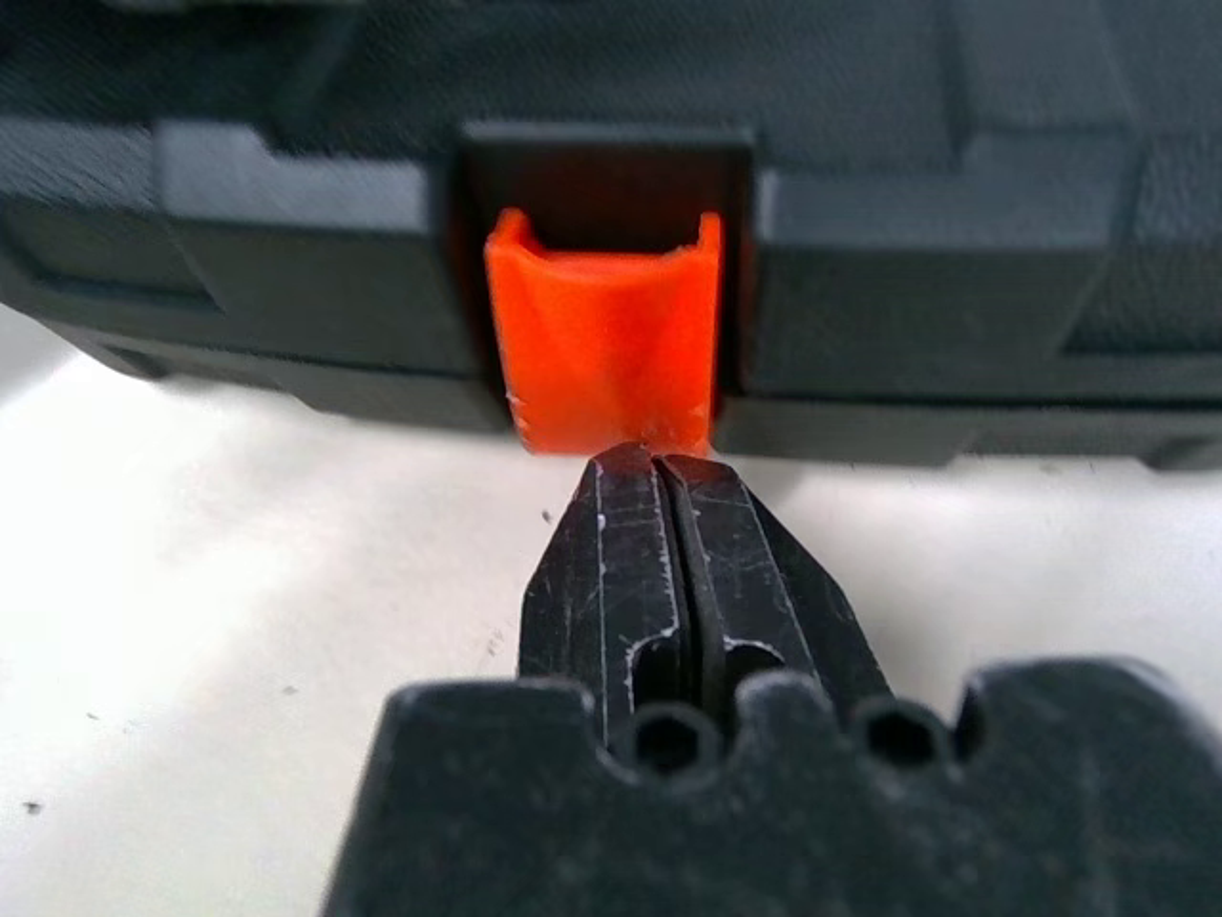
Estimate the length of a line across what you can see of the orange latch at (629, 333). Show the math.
Real span ≈ 2.6 cm
Edge pixels: (497, 331), (715, 335)
Apparent span = √((715 − 497)² + (335 − 331)²) = 218 px
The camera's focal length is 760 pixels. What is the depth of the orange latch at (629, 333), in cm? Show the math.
Distance = focal length × real span / apparent span = 760 × 2.6 / 218 = 9.1 cm
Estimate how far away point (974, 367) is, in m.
0.088
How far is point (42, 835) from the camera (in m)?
0.110
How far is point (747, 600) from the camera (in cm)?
6.9
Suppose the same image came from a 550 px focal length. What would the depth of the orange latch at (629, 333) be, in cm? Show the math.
Distance = focal length × real span / apparent span = 550 × 2.6 / 218 = 6.6 cm
